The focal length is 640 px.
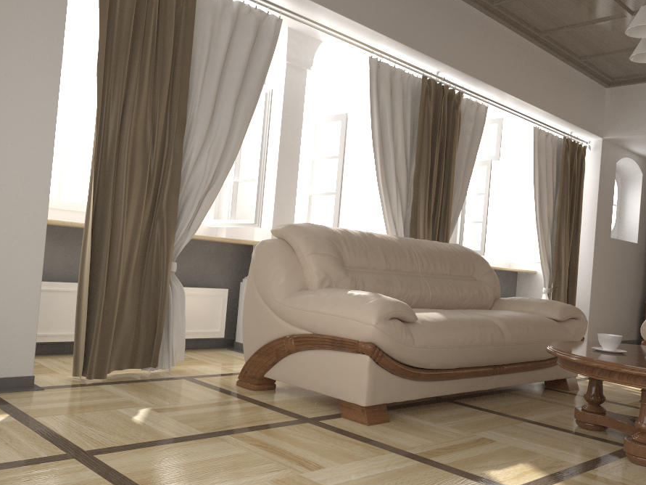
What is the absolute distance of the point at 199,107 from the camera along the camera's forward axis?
3716mm

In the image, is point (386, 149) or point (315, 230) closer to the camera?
point (315, 230)

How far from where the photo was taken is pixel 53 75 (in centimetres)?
297

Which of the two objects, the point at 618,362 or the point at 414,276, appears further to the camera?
the point at 414,276

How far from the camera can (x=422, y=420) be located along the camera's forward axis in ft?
9.67

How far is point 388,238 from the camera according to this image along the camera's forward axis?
3.90m

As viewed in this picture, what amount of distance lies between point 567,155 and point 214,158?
428cm

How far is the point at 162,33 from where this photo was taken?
3457mm

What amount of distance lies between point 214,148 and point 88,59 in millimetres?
1088

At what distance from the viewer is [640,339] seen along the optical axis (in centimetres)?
799

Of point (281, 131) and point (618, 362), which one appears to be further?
point (281, 131)

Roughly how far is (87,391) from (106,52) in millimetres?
1676

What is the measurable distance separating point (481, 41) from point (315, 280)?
308 centimetres

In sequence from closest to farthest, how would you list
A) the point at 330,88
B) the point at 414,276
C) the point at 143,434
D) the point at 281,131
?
the point at 143,434, the point at 414,276, the point at 281,131, the point at 330,88

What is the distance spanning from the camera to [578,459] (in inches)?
98.0

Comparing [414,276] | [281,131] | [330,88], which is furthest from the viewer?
[330,88]

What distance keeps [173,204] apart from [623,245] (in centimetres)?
589

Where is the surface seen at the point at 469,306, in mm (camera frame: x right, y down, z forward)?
(950, 416, 4145)

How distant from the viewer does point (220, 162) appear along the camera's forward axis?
3872 millimetres

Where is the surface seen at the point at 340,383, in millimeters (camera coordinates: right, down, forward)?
(78, 632, 2871)

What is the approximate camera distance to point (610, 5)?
199 inches

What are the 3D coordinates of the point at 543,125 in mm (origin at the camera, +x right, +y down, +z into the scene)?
(2210, -1166, 6418)

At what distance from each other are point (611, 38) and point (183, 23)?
4050 mm
